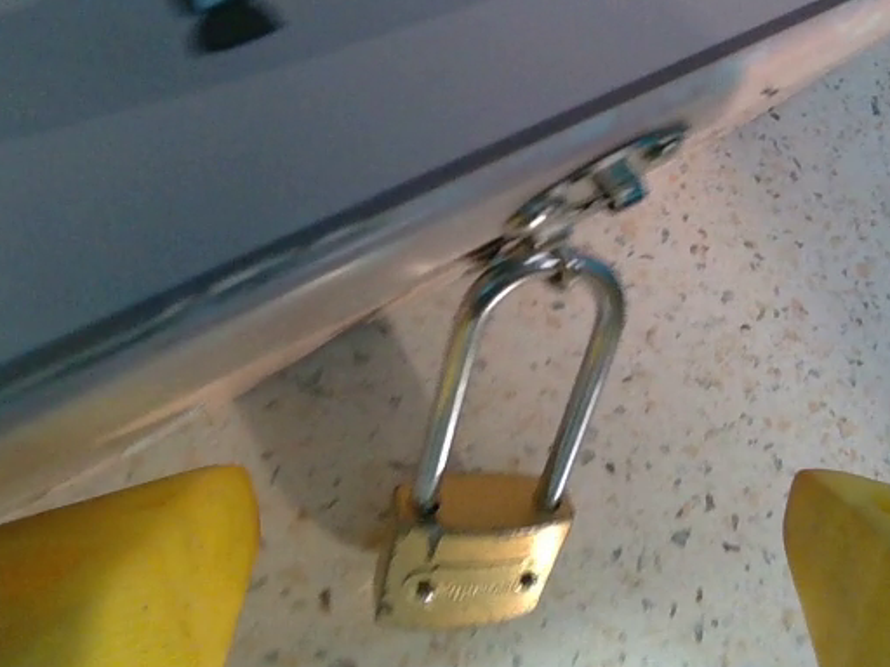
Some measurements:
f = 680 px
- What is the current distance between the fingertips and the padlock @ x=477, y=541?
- 1.6 centimeters.
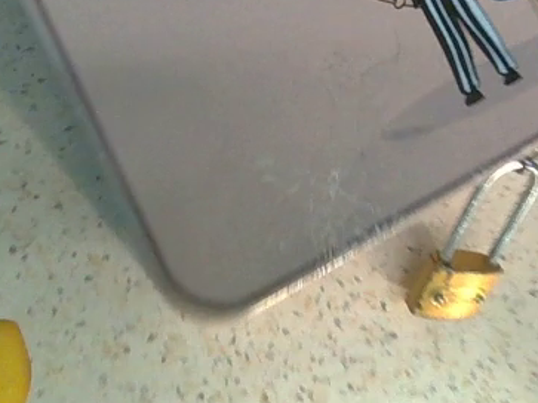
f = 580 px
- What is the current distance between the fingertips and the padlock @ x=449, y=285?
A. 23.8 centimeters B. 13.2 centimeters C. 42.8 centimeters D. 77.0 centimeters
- B. 13.2 centimeters
